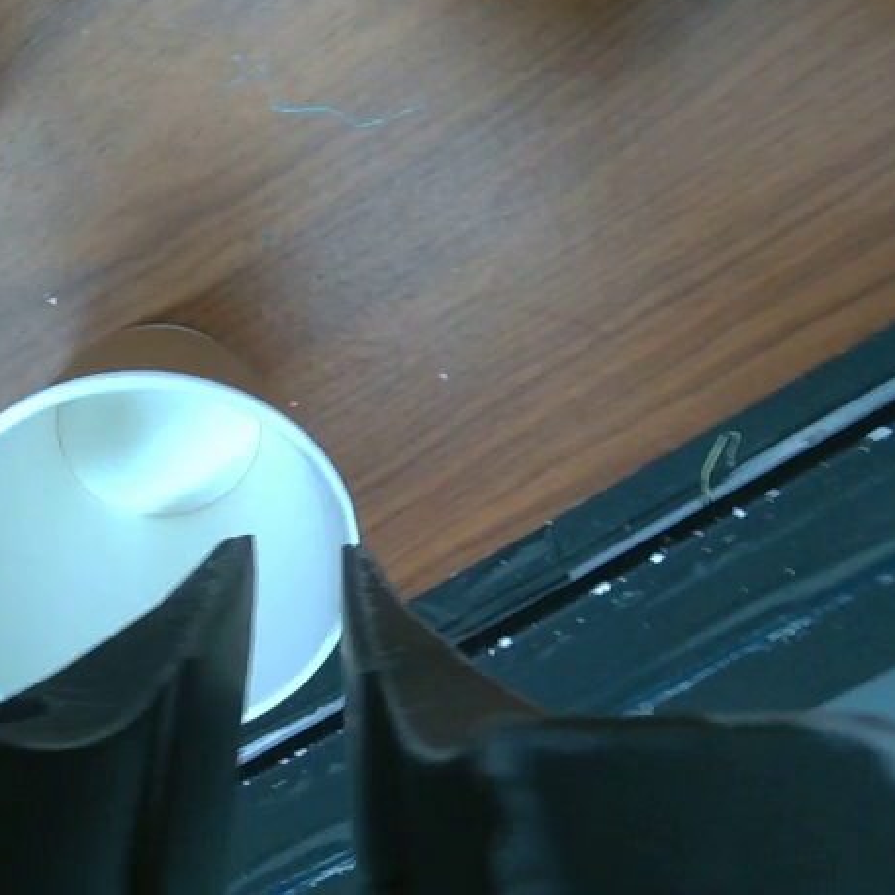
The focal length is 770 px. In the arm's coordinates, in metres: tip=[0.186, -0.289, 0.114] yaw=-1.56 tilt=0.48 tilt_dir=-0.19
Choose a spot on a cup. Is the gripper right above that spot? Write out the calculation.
Cup: at (83, 502)
Where the gripper would land: (274, 391)
Gap right in the picture ~ -0.059 m
Gap up in the picture ~ -0.028 m
Picture right, in the arm's axes = (cos(yaw), sin(yaw)) = (cos(-1.56), sin(-1.56)) = (0.011, -1.000)
Picture up, in the arm's axes = (-sin(yaw), cos(yaw)) = (1.000, 0.011)
Move = gap right * picture right + gap up * picture up = -0.059 * (0.011, -1.000) + (-0.028) * (1.000, 0.011) = (-0.029, 0.059) m
Target = tip + move = (0.186, -0.289) + (-0.029, 0.059) = (0.157, -0.230) m
Length of the move = sqrt((-0.029)**2 + 0.059**2) = 0.066 m
Lined up (within 0.02 m)? 0.066 >= 0.02, so no
